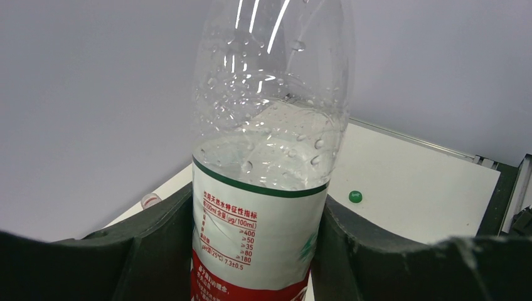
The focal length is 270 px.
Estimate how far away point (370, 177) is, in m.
0.692
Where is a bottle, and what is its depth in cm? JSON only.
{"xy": [261, 216], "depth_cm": 8.1}
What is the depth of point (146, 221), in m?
0.087
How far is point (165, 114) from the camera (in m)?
0.716
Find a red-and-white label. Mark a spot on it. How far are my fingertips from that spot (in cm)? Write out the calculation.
Where the fingertips would meet: pixel (255, 184), depth ≈ 14.9 cm
Red-and-white label: pixel (255, 231), depth ≈ 8.2 cm
Ahead = object depth − fingertip depth = 8.2 − 14.9 = -6.7 cm
Right of the fingertips ≈ 0.2 cm
Down from the fingertips ≈ 0.7 cm
Distance = √(ahead² + right² + down²) = √((-6.7)² + 0.2² + 0.7²) = 6.7 cm
